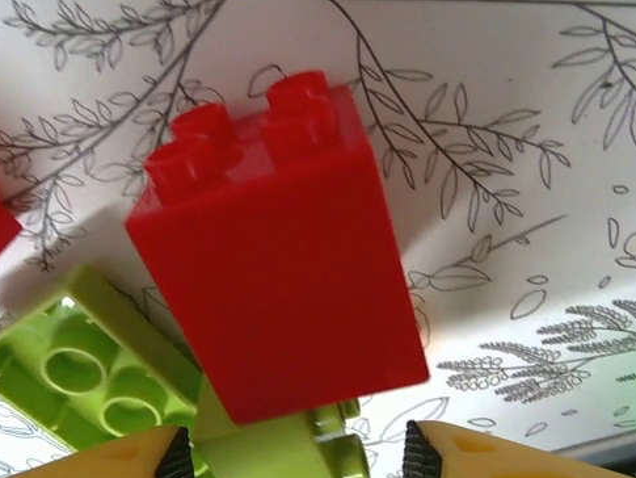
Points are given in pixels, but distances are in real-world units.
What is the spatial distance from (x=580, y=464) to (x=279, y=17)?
0.08 m

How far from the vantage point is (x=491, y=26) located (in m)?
0.08

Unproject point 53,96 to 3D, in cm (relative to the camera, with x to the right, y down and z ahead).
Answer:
(-4.4, -2.4, 8.4)

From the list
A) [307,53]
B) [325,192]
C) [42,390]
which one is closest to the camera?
[325,192]

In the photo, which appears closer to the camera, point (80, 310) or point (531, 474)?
point (531, 474)

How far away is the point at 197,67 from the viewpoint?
3.26 inches

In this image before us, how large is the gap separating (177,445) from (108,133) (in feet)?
0.18

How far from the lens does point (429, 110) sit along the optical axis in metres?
0.09

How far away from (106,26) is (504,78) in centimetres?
6.4

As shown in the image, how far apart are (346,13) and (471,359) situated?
0.256 ft

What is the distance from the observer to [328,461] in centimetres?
8.9

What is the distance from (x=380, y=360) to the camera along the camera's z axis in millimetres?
73

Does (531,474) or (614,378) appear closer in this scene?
(531,474)

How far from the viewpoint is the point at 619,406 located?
0.13 meters

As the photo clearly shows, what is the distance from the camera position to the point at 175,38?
0.264ft

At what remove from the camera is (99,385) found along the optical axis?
3.90 inches

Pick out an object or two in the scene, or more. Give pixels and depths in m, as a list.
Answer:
- lime brick [80, 376]: 0.101 m
- tall red brick [277, 277]: 0.065 m

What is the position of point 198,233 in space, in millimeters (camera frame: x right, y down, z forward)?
(-14, -1, 61)
